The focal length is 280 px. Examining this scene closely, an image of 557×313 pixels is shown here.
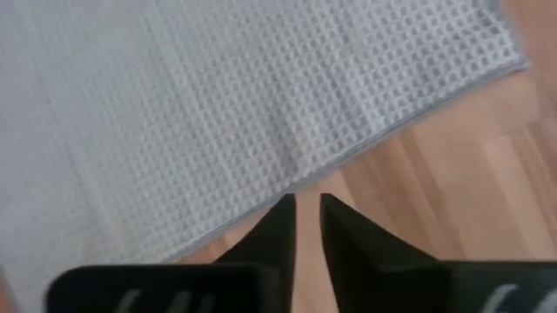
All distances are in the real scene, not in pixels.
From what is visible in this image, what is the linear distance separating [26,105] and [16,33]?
0.056m

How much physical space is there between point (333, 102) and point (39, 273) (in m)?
0.250

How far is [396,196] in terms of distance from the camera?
181mm

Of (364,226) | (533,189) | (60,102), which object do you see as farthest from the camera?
(60,102)

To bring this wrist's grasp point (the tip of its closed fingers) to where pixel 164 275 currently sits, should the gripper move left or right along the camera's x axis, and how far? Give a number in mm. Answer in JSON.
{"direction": "left", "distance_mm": 25}

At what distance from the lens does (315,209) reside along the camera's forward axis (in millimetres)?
187

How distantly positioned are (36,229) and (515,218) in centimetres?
33.3

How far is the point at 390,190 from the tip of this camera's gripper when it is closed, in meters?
0.093

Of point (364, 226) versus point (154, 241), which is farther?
point (154, 241)

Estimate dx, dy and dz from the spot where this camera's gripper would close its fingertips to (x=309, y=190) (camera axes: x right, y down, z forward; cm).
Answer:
(0.7, 0.3, 7.8)

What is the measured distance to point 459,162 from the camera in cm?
17.7

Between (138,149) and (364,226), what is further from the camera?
(138,149)

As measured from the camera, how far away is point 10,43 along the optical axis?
0.705 ft

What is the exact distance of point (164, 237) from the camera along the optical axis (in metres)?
0.199

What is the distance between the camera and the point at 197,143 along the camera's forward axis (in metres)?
0.197

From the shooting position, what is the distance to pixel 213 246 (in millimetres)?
195

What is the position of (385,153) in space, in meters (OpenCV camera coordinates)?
(0.066, -0.003, 0.182)

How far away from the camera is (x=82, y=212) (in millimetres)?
206

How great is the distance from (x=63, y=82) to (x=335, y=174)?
211mm

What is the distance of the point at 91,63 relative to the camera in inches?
8.15

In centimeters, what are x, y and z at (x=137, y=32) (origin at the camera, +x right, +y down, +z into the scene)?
(-10.6, -9.1, 20.3)

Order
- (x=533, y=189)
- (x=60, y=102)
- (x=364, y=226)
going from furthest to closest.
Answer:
1. (x=60, y=102)
2. (x=533, y=189)
3. (x=364, y=226)

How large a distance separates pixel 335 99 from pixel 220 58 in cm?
8.4

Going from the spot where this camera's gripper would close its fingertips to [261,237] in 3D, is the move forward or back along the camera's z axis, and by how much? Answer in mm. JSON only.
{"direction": "back", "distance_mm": 40}

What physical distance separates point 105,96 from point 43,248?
0.124m

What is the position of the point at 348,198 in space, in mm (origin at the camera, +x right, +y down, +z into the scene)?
(43, 27, 184)
